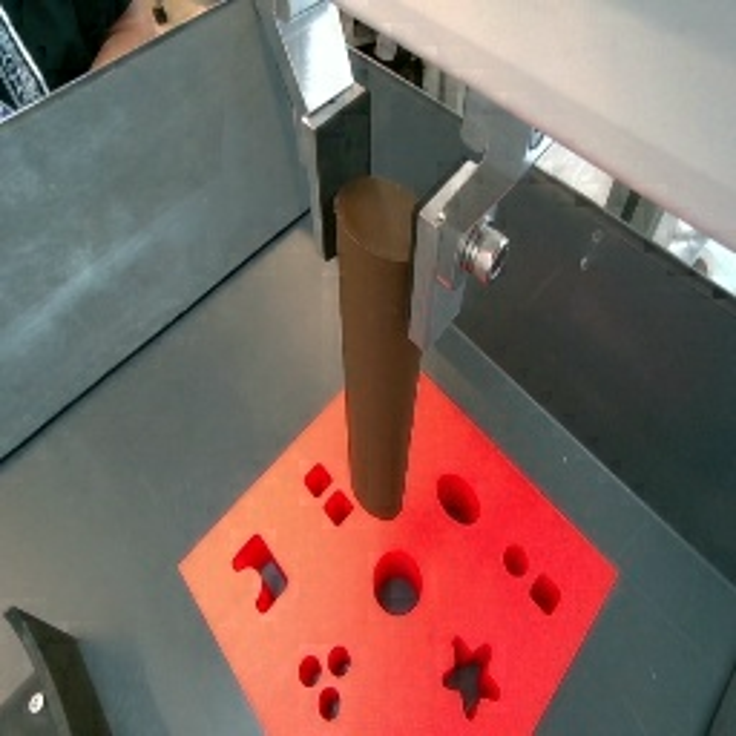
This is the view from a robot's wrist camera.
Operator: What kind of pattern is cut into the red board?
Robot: It has a scattering of cut-out holes, including round ones, small squares and a star.
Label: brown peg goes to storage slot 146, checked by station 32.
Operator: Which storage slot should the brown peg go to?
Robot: Slot 146
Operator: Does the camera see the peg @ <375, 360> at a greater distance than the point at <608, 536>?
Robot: No.
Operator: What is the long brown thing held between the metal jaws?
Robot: A brown peg or rod
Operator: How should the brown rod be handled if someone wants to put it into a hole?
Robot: Grip it firmly, keep it upright and line it up with a matching hole before lowering it gently.
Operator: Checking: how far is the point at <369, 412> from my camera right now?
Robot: Approx. 0.180m.
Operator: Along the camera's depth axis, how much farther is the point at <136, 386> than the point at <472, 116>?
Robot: Approx. 0.365m.
